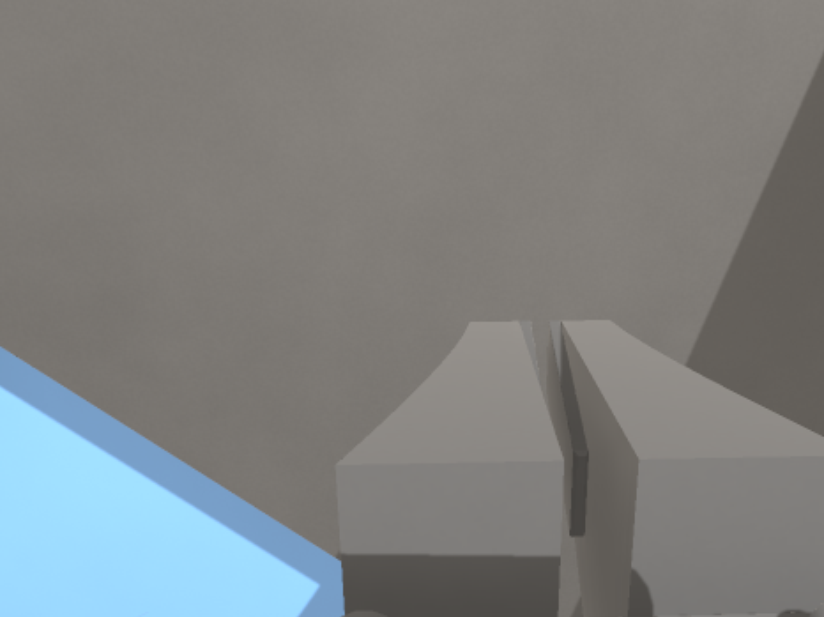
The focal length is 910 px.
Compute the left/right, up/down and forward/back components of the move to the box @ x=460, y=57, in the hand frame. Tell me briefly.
Should be 1.0 cm left, 2.5 cm up and 6.9 cm forward.
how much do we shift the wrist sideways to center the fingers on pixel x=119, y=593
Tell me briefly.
11.3 cm left, more or less.
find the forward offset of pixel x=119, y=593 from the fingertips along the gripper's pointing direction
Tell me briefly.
Roughly 11.2 cm.
